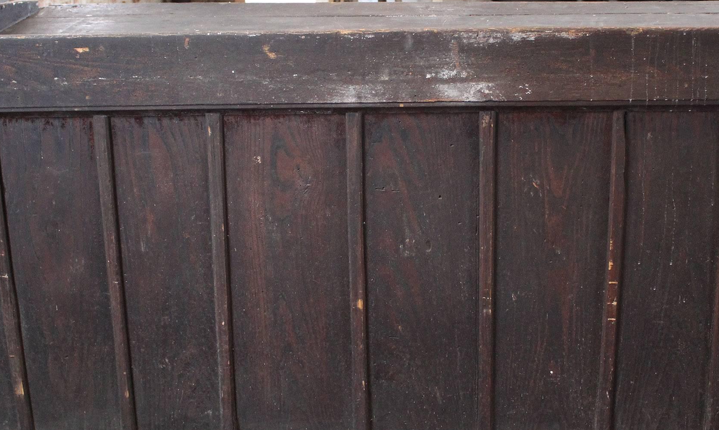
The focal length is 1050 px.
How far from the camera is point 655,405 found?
1.92 meters

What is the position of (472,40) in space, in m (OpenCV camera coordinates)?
(0.19, -0.29, 1.75)

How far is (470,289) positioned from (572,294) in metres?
0.19

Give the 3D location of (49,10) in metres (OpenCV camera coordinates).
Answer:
(-0.67, -0.44, 2.28)

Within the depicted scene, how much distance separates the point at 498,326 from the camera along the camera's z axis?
1.91 m

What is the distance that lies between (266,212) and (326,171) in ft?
0.44

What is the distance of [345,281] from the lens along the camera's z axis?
191 cm

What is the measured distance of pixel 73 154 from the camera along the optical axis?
1.88 metres

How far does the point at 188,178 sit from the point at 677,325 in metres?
0.92

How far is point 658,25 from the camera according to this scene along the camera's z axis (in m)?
1.84

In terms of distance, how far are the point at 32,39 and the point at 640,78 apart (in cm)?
103

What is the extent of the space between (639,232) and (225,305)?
0.76 m

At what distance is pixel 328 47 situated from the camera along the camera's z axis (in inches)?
69.7

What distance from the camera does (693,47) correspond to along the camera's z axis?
5.67 feet

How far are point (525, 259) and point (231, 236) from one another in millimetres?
531

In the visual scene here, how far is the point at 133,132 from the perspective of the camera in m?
1.86

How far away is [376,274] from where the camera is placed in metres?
1.90

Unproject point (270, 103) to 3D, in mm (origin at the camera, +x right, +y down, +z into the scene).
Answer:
(-153, -192, 1803)
